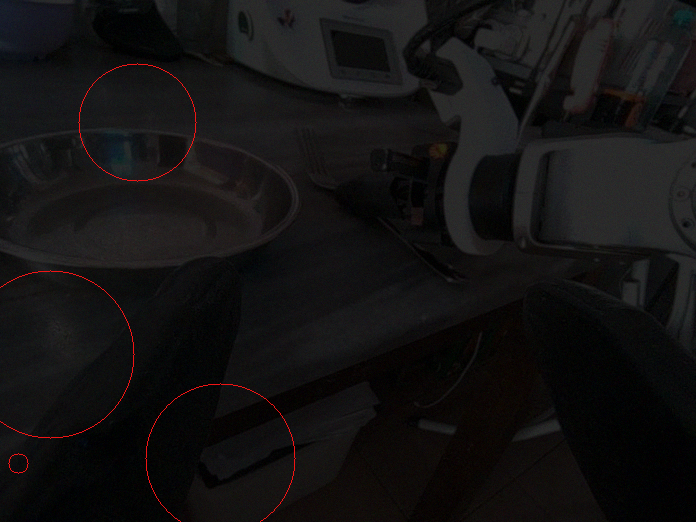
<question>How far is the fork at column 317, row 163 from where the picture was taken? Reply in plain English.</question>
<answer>The fork at column 317, row 163 appears at a camera distance of 378 millimeters.</answer>
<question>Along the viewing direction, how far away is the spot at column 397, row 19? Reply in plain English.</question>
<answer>The camera sees the spot at column 397, row 19 at a depth of 654 millimeters.</answer>
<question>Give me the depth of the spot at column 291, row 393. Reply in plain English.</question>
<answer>From where the picture was taken, the spot at column 291, row 393 is about 188 millimeters away.</answer>
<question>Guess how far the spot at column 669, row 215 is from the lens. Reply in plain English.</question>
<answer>The estimated depth of the spot at column 669, row 215 from the camera is 171 millimeters.</answer>
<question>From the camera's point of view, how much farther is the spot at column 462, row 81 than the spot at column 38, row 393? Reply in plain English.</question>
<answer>The depth of the spot at column 462, row 81 exceeds that of the spot at column 38, row 393 by 85 millimeters.</answer>
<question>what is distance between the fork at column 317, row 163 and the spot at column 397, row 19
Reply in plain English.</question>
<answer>A string stretched from the fork at column 317, row 163 to the spot at column 397, row 19 would measure 404 millimeters.</answer>
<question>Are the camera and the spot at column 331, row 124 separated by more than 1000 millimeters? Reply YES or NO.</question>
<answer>NO.</answer>
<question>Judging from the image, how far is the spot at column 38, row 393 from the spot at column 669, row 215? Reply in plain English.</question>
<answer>In the real scene, the spot at column 38, row 393 and the spot at column 669, row 215 are separated by 241 millimeters, point to point.</answer>
